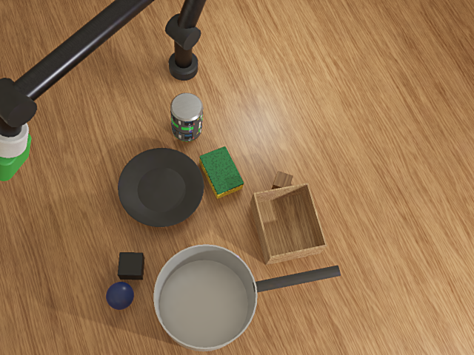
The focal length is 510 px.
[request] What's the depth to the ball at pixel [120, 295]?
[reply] The image puts the ball at pixel [120, 295] at a depth of 1.023 m.
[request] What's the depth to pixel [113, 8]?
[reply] The image puts pixel [113, 8] at a depth of 0.897 m.
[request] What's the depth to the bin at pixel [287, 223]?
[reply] The image puts the bin at pixel [287, 223] at a depth of 1.169 m.
